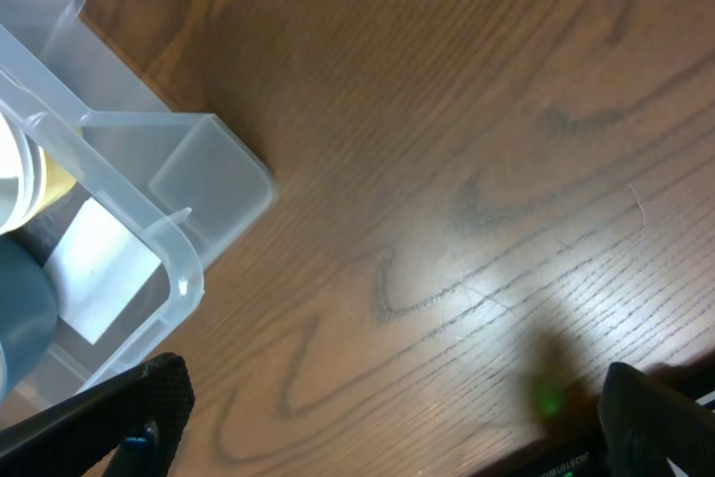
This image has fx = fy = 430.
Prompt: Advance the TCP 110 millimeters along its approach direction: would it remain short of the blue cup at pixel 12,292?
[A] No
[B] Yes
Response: [B] Yes

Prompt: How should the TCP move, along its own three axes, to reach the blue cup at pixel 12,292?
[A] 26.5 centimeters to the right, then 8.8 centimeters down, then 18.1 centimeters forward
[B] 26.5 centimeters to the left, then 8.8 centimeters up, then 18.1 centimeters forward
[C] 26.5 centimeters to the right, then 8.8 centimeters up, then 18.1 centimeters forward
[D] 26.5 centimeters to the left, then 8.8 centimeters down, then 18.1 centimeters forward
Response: [D] 26.5 centimeters to the left, then 8.8 centimeters down, then 18.1 centimeters forward

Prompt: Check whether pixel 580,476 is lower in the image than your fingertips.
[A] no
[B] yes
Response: [B] yes

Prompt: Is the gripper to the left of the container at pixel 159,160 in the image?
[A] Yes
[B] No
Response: [B] No

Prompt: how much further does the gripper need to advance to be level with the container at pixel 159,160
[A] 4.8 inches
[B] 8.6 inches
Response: [B] 8.6 inches

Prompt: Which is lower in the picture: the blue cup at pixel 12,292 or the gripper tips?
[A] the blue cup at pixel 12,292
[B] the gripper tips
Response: [B] the gripper tips

